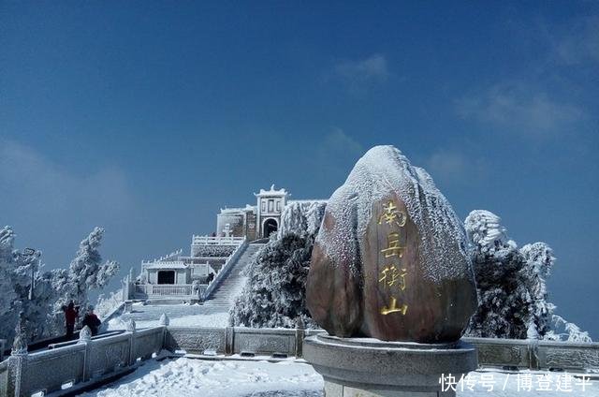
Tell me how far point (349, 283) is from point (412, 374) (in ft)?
3.96

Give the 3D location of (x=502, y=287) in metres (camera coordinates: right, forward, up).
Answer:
(6.90, 16.92, -3.04)

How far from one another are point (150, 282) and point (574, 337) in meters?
27.3

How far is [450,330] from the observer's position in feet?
17.6

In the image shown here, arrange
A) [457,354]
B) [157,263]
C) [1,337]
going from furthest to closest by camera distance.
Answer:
1. [157,263]
2. [1,337]
3. [457,354]

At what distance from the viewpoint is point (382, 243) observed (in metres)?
5.59

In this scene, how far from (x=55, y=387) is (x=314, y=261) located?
242 inches

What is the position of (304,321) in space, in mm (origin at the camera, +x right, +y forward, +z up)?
(183, 17656, -4373)

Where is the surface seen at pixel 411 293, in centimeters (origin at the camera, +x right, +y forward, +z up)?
(120, 532, -102)

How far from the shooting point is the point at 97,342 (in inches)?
414

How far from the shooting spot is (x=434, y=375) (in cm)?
496

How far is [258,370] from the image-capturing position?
1209cm

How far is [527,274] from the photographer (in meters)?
17.2

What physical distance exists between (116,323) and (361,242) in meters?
21.6

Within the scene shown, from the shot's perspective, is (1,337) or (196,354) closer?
(196,354)

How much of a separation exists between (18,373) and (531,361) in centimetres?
1134

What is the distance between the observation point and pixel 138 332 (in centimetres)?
1255

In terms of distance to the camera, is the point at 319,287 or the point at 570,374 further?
the point at 570,374

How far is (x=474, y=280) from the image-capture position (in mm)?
5633

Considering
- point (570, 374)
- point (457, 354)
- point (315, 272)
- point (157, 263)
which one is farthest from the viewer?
point (157, 263)

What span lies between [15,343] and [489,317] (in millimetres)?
13910

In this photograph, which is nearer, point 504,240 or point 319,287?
point 319,287

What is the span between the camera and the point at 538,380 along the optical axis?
11016 mm
